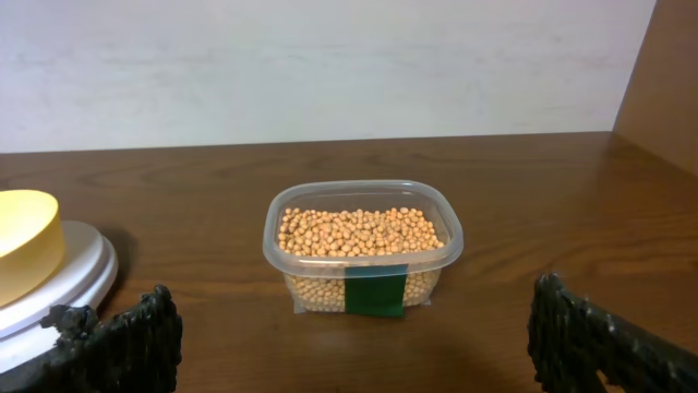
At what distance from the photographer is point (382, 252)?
10.81 inches

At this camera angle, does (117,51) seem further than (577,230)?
Yes

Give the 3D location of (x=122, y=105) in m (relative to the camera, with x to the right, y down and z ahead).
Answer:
(-0.354, -0.142, 0.558)

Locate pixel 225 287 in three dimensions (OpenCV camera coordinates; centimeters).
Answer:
(-11.2, 8.6, 32.8)

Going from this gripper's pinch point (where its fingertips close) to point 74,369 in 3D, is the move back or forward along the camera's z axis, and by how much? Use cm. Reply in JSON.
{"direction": "back", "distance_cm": 3.1}

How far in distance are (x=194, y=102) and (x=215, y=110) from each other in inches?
1.33

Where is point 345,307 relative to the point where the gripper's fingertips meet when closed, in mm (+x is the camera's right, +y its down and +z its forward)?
(0, 58, 198)

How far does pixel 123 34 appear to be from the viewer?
509 mm

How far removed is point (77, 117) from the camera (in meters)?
0.561

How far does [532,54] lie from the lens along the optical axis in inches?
22.88

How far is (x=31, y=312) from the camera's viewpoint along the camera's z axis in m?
0.257

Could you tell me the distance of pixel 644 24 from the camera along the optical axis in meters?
0.574

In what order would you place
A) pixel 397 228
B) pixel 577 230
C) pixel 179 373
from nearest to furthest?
pixel 179 373
pixel 397 228
pixel 577 230

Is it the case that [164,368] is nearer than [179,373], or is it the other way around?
[164,368]

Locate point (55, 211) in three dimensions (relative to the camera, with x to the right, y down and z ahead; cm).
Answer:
(-23.6, 1.4, 28.5)

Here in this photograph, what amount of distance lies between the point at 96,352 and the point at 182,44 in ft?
1.821

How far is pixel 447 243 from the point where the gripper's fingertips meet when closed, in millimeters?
197

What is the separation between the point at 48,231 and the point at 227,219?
172mm

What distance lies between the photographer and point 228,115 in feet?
1.916

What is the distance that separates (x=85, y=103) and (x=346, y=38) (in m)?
0.422

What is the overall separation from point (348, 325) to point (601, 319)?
0.243 meters

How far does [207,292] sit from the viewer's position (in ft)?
1.060

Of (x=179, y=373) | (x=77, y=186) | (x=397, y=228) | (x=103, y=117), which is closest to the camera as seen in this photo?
(x=179, y=373)

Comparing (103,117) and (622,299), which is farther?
(103,117)

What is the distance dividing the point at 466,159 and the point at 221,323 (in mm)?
426

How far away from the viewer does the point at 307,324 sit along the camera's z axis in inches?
11.52

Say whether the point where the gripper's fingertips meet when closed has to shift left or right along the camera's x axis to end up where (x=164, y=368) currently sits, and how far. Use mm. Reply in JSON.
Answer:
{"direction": "left", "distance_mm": 46}
